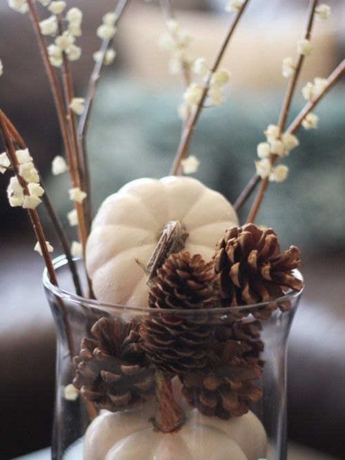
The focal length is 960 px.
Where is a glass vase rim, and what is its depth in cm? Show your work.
Position in the image: (131, 308)
Endpoints: (44, 285), (297, 297)
Size in the image = sqrt((297 - 44)**2 + (297 - 285)**2) = 253 px
Actual size ~ 13.9 cm
Distance = focal length * actual size / size in the image = 960 * 13.9 / 253 = 52.7 cm
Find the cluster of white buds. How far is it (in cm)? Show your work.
Position in the image: (25, 176)
Endpoints: (16, 151), (30, 208)
Size in the image = sqrt((30 - 16)**2 + (208 - 151)**2) = 59 px
Actual size ~ 3.2 cm
Distance = focal length * actual size / size in the image = 960 * 3.2 / 59 = 52.1 cm
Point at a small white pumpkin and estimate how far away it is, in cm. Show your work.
Position in the image: (177, 444)
Endpoints: (85, 438), (265, 438)
Size in the image = 265 - 85 = 180 px
Actual size ~ 10.2 cm
Distance = focal length * actual size / size in the image = 960 * 10.2 / 180 = 54.4 cm
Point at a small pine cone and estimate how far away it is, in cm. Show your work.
Position in the image: (176, 329)
Endpoints: (171, 373), (189, 254)
Size in the image = sqrt((189 - 171)**2 + (373 - 254)**2) = 120 px
Actual size ~ 6.4 cm
Distance = focal length * actual size / size in the image = 960 * 6.4 / 120 = 51.2 cm
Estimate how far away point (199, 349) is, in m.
0.51
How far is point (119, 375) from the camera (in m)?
0.53
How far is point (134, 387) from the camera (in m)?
0.53
